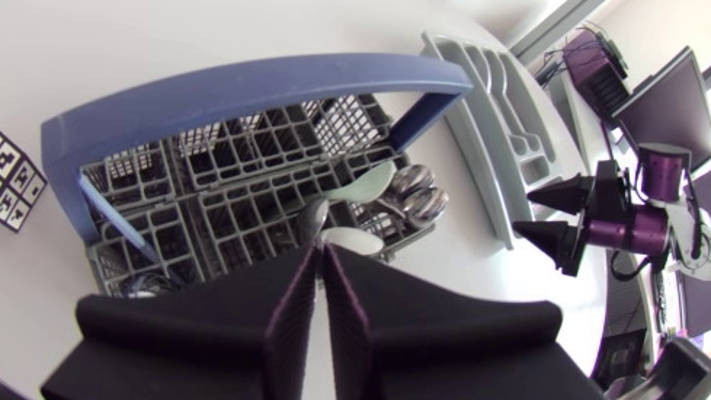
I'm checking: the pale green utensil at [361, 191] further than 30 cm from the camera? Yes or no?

No

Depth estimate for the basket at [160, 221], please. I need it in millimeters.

152 mm from the camera.

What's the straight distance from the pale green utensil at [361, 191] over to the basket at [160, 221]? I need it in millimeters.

roughly 113 mm

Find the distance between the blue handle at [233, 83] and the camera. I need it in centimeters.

Depth: 9.1 cm.

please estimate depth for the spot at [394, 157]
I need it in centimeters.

Estimated at 24.6 cm.

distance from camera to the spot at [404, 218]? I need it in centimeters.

Close to 22.2 cm.

